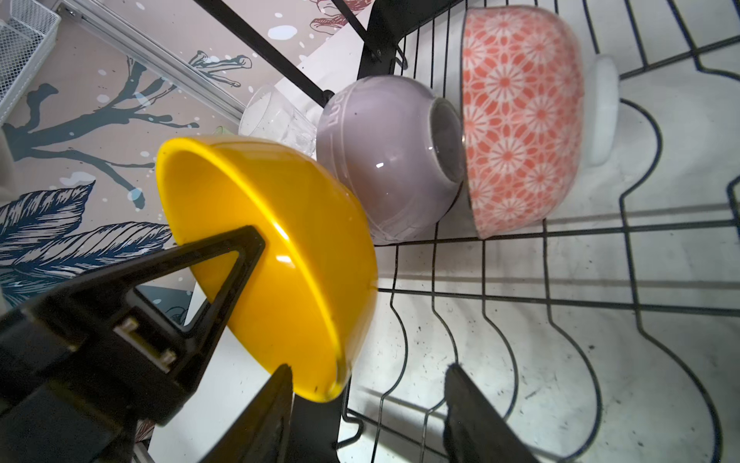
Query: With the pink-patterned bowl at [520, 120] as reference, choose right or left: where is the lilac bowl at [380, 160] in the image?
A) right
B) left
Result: B) left
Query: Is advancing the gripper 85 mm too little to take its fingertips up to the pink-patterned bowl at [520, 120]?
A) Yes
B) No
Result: B) No
